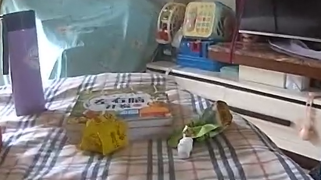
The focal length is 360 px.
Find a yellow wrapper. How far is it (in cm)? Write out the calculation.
Location: (103, 136)
Edge pixels: (101, 155), (109, 112)
Apparent size = √((109 - 101)² + (155 - 112)²) = 44 px
Real size ≈ 5.8 cm
Depth = focal length × real size / apparent size = 360 × 5.8 / 44 = 47.5 cm
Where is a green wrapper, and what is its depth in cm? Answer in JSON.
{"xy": [205, 126], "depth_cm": 48.3}
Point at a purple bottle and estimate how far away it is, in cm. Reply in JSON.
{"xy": [27, 65], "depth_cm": 58.8}
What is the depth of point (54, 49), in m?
1.715
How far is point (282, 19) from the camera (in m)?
1.552
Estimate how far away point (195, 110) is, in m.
0.629
